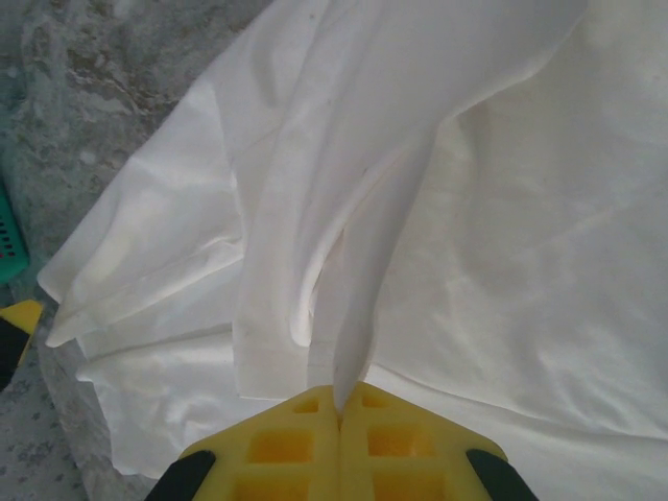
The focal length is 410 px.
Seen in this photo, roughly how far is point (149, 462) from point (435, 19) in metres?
0.528

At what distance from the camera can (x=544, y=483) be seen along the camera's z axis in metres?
0.186

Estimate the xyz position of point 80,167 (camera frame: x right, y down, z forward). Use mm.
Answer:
(-256, -84, 406)

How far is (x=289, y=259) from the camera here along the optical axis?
21.4 centimetres

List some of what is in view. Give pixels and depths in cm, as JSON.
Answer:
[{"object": "white shirt", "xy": [502, 231], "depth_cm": 17.3}]

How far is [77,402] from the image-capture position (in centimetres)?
59.1

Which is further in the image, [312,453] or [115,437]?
[115,437]

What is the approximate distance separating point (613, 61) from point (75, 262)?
0.484 m

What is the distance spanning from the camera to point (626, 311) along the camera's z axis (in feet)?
0.497

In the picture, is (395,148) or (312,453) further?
(395,148)

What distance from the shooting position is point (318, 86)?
0.186m

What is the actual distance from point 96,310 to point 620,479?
45.8 centimetres

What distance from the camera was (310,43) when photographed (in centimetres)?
20.0

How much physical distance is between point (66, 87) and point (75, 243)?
0.155 meters

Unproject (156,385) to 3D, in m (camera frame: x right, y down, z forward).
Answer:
(-0.181, 0.136, 0.409)

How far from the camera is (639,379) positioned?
0.504ft

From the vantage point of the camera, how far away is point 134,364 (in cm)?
42.7

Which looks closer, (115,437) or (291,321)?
(291,321)
